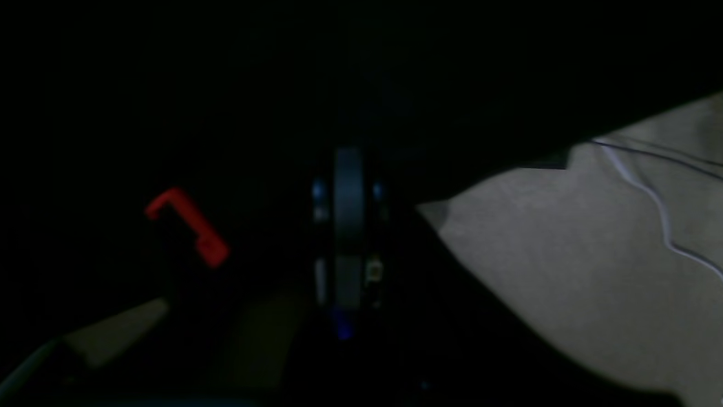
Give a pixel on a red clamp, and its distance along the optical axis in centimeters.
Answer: 194,218, 22.6 centimetres
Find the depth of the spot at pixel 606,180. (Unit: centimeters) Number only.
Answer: 14.6
